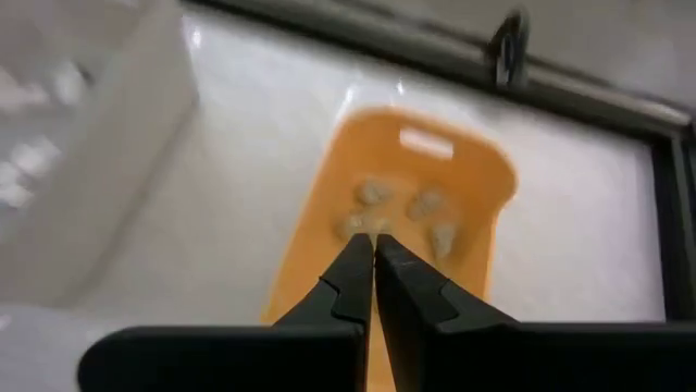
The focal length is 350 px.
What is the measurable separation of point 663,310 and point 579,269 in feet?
0.193

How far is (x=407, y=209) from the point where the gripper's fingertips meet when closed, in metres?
0.136

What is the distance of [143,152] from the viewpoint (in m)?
0.209

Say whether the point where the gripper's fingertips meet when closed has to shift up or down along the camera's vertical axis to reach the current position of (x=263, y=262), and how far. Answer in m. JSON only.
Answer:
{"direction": "down", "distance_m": 0.025}

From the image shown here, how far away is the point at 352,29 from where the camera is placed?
0.294 metres

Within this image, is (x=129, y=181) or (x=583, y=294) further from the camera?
(x=583, y=294)

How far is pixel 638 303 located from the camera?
0.235 meters

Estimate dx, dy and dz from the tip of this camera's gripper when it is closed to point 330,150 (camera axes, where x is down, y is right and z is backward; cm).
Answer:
(-4.2, -1.9, -8.2)

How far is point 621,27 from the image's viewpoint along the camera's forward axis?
0.356 meters

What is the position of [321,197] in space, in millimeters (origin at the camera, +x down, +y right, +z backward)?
(2, -13, -197)

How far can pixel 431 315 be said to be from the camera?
6.3cm

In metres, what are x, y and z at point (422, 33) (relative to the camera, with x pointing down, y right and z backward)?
(-0.144, 0.069, -0.314)

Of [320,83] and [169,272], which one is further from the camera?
[320,83]

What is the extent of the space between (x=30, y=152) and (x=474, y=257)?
29.2 cm

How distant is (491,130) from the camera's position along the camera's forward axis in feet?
0.918

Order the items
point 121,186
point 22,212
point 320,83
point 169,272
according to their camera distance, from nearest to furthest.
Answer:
point 22,212, point 121,186, point 169,272, point 320,83

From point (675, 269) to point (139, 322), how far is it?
348 mm

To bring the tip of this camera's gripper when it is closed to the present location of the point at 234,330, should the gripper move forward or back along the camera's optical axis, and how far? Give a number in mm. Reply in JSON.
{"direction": "back", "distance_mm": 73}

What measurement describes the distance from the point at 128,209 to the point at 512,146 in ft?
0.900

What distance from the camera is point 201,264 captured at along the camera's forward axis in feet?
0.726

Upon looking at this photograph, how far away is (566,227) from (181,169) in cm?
27.6

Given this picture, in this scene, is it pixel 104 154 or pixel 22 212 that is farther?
pixel 104 154

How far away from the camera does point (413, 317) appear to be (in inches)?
2.73

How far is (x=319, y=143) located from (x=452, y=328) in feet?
0.711

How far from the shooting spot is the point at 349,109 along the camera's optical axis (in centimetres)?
27.6

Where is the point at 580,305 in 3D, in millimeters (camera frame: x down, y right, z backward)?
(73, 155, -231)

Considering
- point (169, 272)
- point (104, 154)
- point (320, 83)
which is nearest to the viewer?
point (104, 154)
